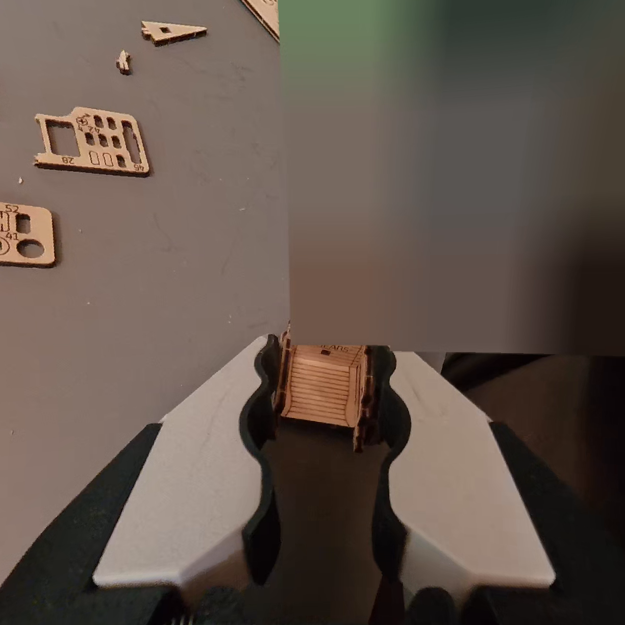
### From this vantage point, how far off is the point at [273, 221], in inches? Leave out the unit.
7.9

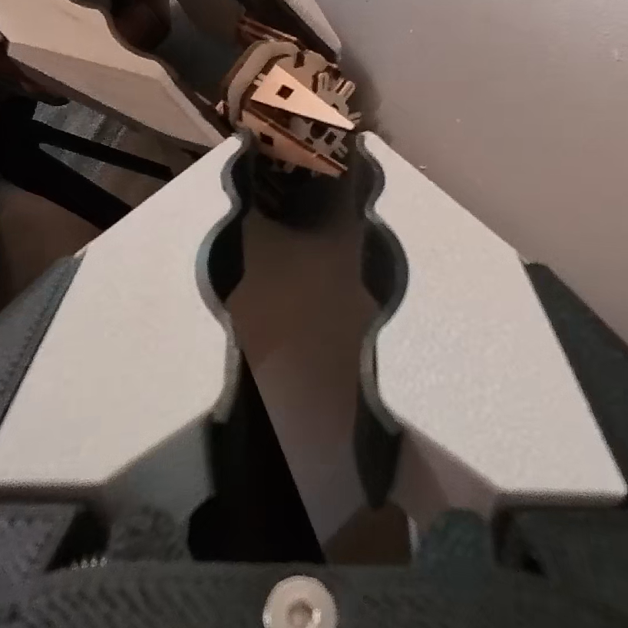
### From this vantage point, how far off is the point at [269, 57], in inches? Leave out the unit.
5.8

